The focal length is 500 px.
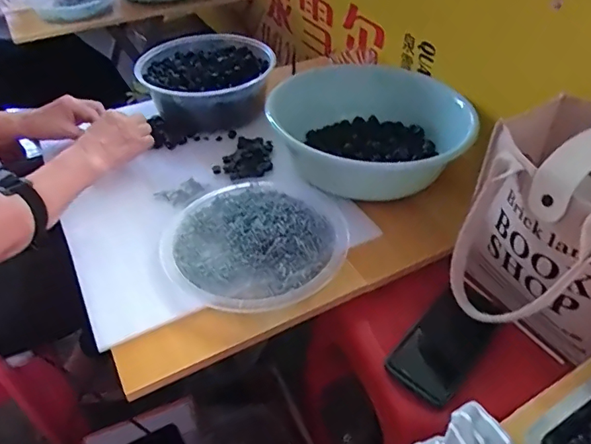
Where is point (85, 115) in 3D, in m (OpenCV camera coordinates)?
(-0.324, -0.164, 0.781)

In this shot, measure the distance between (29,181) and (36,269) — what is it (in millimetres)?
138

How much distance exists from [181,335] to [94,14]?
0.91 metres

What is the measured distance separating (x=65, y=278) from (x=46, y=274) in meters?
0.03

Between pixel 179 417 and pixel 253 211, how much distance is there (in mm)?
375

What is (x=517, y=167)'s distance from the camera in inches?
19.71

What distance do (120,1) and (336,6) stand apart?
0.50 meters

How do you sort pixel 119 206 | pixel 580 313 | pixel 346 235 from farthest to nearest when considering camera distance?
pixel 119 206 > pixel 346 235 > pixel 580 313

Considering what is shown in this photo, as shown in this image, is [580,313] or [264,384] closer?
[580,313]

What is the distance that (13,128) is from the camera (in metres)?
0.78

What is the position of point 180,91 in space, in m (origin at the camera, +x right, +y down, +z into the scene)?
(-0.182, -0.206, 0.801)

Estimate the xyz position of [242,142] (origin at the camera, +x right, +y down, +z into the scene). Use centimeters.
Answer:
(-8.5, -12.7, 81.1)

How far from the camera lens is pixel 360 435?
915mm

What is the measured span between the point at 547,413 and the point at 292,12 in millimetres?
1032

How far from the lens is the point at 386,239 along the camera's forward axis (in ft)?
2.27

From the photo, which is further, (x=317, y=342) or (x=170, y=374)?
(x=317, y=342)

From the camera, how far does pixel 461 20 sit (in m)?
1.27

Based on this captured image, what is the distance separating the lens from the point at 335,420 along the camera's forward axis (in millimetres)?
918

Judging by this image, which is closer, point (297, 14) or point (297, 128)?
point (297, 128)

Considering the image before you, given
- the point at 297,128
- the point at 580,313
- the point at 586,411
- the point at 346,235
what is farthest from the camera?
the point at 297,128

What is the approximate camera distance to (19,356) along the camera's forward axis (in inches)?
28.23

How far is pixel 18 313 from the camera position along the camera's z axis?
71.8 centimetres

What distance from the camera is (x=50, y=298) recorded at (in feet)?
2.38
